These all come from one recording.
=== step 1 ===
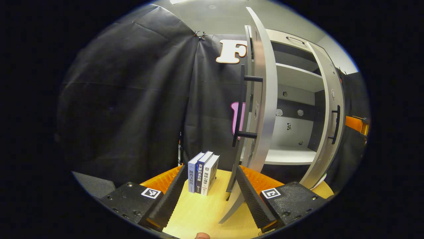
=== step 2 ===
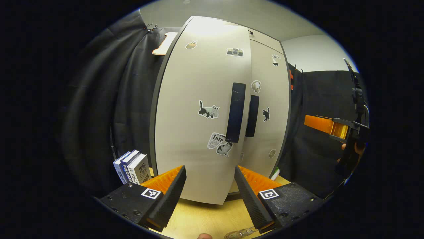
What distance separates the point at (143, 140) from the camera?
About 61.8 centimetres
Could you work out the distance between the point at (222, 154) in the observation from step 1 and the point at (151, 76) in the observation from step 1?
About 75.0 centimetres
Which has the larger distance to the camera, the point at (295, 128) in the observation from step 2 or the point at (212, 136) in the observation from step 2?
The point at (295, 128) in the observation from step 2
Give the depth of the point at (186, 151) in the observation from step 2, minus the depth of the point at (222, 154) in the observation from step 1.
-49.6 centimetres
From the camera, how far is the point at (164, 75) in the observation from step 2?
About 25.9 centimetres
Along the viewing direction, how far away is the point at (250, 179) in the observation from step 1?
About 9.5 centimetres
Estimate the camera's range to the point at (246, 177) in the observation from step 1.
About 10.2 centimetres
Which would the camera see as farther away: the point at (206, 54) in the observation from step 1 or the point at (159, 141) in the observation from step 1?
The point at (206, 54) in the observation from step 1
